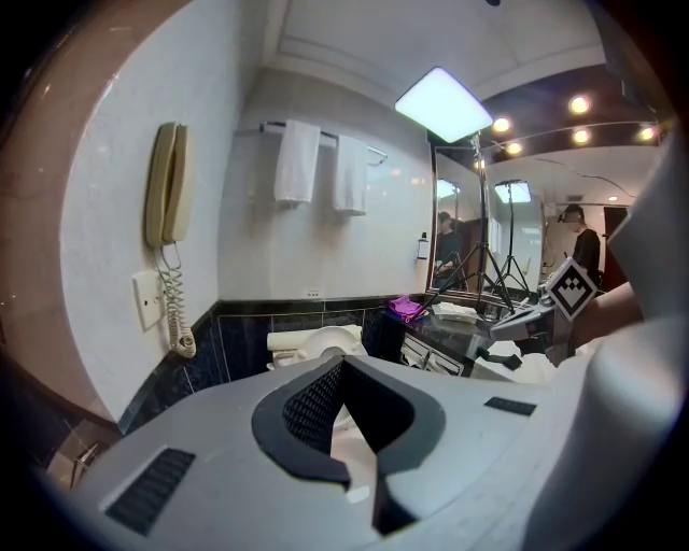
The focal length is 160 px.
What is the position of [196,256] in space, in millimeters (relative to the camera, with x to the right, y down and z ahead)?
(-423, -48, 383)

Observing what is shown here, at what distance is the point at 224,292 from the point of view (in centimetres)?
58.0

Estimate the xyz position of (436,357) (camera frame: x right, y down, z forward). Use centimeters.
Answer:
(39.2, 34.9, 56.8)

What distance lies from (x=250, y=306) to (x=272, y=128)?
0.79 meters

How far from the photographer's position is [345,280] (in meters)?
0.78

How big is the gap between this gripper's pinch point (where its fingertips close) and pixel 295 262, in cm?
61.3

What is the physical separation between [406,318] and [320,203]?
0.69 meters

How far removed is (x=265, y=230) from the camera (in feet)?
2.01

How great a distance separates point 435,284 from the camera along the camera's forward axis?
103.1cm

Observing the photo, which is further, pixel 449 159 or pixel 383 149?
pixel 449 159

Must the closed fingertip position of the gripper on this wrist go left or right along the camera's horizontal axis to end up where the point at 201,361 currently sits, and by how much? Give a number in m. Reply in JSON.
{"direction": "left", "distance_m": 0.433}

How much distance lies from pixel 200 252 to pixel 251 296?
10.86 inches

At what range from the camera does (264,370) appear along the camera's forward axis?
68.0 centimetres

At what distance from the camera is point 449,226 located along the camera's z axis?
1.00 metres

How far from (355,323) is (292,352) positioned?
1.190ft

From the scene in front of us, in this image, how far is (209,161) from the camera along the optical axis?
0.36 m

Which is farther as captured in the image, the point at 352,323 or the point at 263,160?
the point at 352,323

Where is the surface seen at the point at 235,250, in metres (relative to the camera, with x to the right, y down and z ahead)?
(-0.420, -0.091, 0.578)

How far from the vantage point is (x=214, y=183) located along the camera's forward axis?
442mm

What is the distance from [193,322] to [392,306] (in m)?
0.88

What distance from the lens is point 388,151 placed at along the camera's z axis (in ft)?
2.57

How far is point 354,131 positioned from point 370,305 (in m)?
0.94

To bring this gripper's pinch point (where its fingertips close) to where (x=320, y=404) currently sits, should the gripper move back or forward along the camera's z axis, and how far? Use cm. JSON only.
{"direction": "back", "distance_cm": 3.2}

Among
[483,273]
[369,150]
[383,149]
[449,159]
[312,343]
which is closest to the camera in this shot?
[312,343]

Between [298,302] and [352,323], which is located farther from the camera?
[352,323]

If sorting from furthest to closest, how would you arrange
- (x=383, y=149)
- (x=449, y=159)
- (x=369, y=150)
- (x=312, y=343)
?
(x=449, y=159) → (x=383, y=149) → (x=369, y=150) → (x=312, y=343)

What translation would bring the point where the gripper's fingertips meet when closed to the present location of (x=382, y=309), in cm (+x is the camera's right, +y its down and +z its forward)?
(23.0, 15.5, 79.1)
